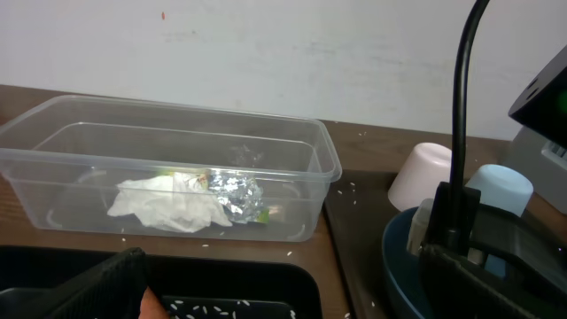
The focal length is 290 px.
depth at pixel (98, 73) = 54.8 centimeters
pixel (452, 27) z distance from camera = 52.9 centimeters
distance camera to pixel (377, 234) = 34.1 centimeters
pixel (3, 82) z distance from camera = 55.2 centimeters
